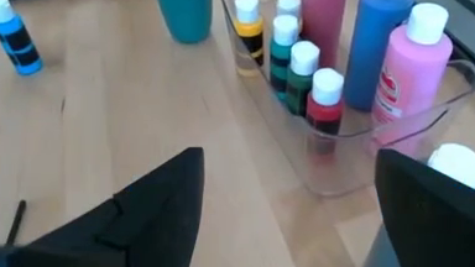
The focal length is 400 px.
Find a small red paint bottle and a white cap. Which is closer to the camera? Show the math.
Small red paint bottle: pixel (325, 100), depth: about 35.6 cm
White cap: pixel (454, 160), depth: about 21.8 cm
Depths: 21.8 < 35.6
Closer to the camera: white cap
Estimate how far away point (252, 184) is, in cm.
39.9
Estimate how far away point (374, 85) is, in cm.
42.8
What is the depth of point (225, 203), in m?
0.39
